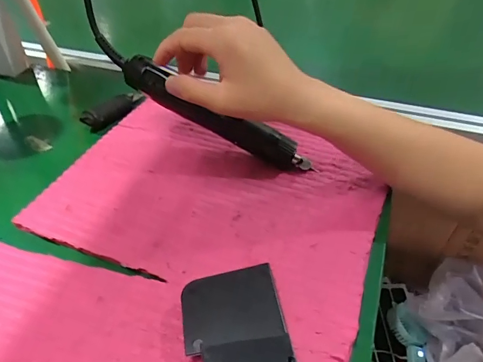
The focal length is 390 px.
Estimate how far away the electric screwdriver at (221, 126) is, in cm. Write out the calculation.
Opposite edges: (124, 64), (312, 169)
Actual span across the view ≈ 22.5 cm
Apparent span = √((312 - 124)² + (169 - 64)²) = 215 px
Depth = focal length × actual span / apparent span = 390 × 22.5 / 215 = 40.8 cm
